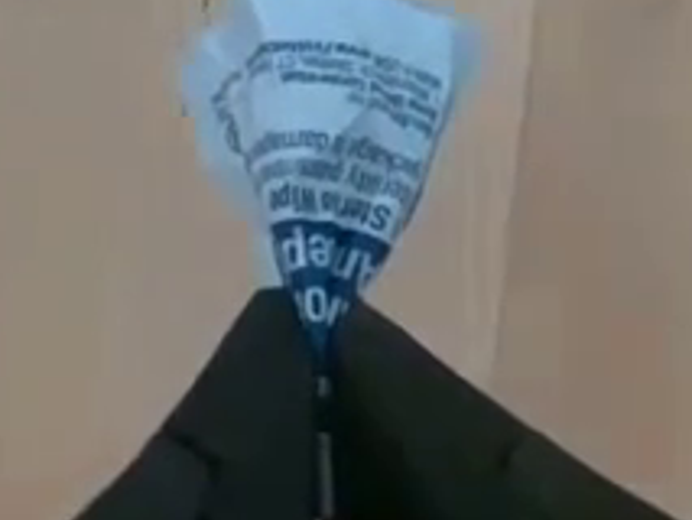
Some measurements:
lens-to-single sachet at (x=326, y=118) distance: 11.7 cm
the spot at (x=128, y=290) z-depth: 25.1 cm
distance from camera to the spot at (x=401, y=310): 25.0 cm
